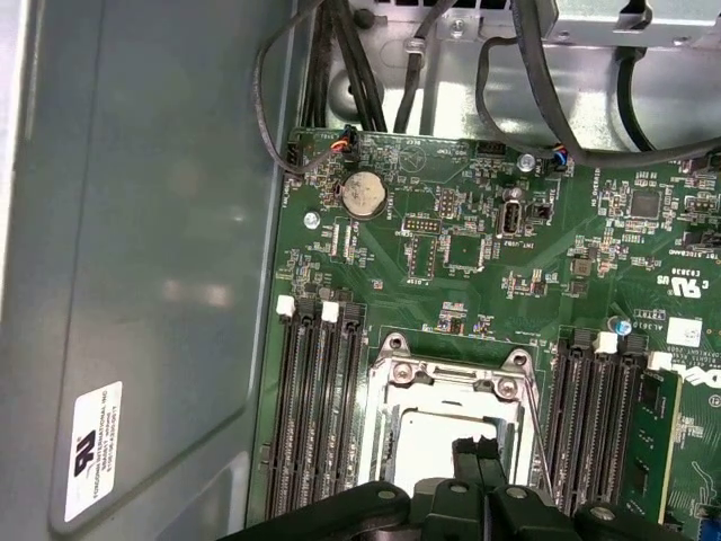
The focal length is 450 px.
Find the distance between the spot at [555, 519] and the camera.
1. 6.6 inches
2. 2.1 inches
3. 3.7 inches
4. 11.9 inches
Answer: 3
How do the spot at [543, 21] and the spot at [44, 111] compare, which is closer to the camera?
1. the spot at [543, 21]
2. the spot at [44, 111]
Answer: 2
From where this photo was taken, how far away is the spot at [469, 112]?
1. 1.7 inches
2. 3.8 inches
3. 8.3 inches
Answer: 3
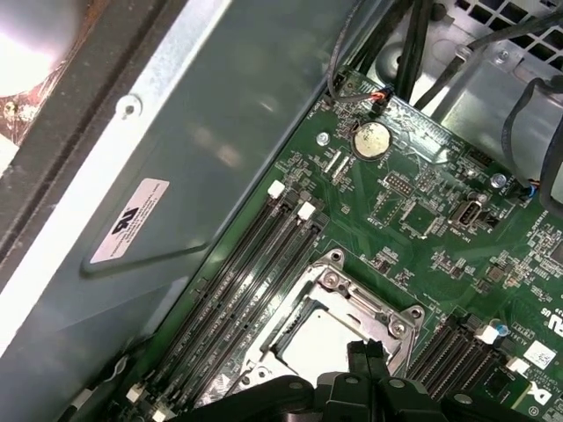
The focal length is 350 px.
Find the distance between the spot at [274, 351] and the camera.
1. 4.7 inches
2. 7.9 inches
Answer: 2
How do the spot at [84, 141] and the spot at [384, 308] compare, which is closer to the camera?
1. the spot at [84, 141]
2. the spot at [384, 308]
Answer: 1
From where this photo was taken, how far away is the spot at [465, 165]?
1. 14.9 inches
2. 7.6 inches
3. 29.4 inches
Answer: 2
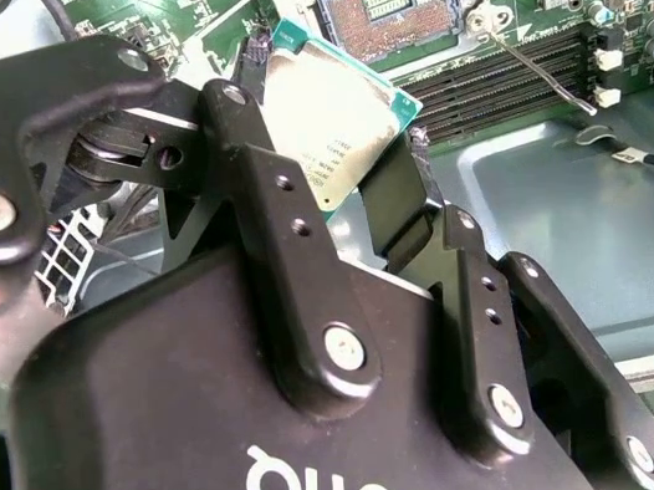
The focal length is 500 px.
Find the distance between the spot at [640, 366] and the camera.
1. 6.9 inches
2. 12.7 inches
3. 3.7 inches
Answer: 1
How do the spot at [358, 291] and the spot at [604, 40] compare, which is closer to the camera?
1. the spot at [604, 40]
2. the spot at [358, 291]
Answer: 2
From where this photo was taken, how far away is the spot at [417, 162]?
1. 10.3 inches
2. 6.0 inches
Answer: 2
